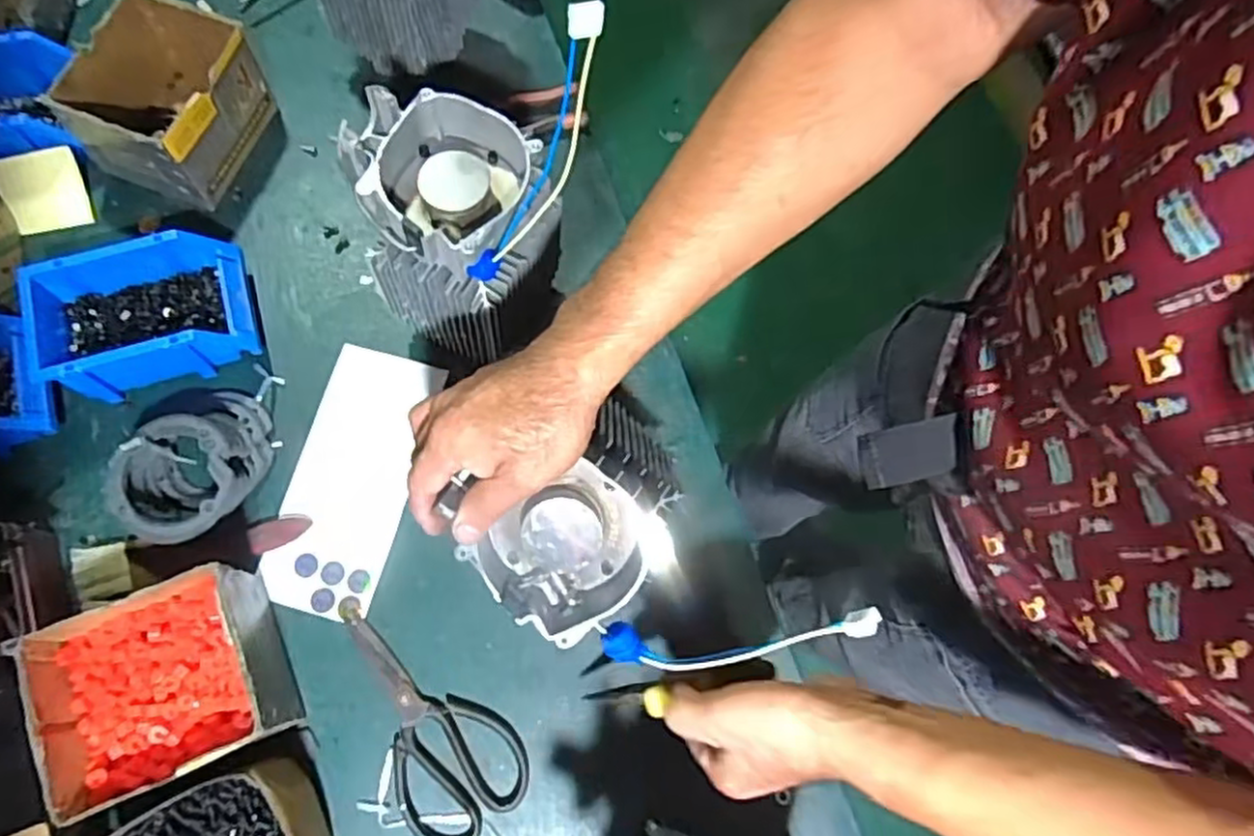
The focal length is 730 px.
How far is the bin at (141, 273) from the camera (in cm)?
66.6
